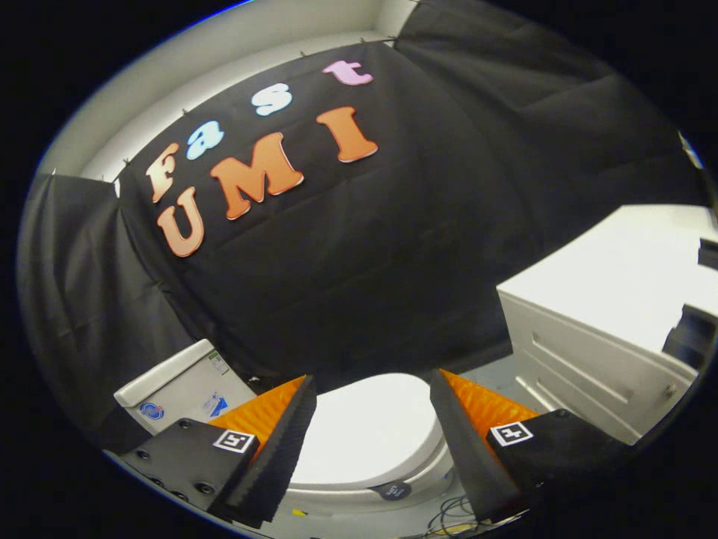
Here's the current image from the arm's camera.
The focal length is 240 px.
Of the toilet cistern near (185, 385) and the spot at (399, 228), which lies nearer to the camera?
A: the toilet cistern near (185, 385) B: the spot at (399, 228)
A: the toilet cistern near (185, 385)
What's the depth of the spot at (347, 367) in this frame?
A: 30.9 in B: 43.9 in
B: 43.9 in
camera to the spot at (545, 167) distance pls
A: 47.5 in B: 27.7 in C: 9.4 in D: 16.1 in
B: 27.7 in
What's the range from the camera to the spot at (262, 224)?
A: 20.3 in B: 39.8 in
B: 39.8 in
I'd like the distance from the camera to the spot at (259, 154).
A: 8.4 in B: 17.7 in C: 37.6 in D: 4.0 in
C: 37.6 in
What distance separates the spot at (510, 215) from the camera?
A: 22.7 in B: 34.6 in
B: 34.6 in
